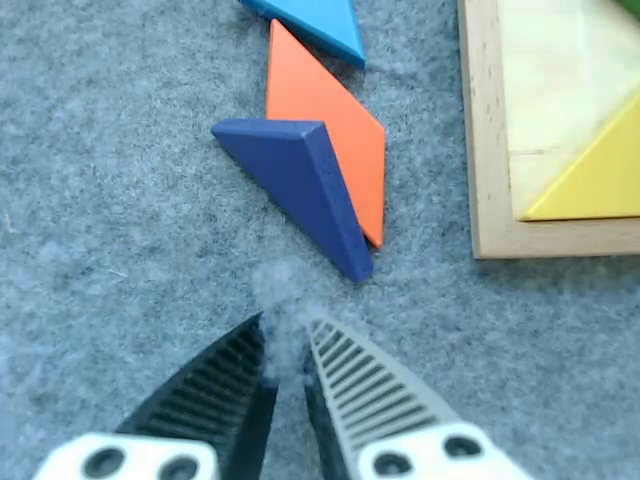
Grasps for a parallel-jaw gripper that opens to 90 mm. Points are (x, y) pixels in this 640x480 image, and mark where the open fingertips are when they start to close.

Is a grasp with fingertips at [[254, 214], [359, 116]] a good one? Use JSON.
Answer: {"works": true}

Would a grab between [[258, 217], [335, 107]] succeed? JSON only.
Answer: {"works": true}

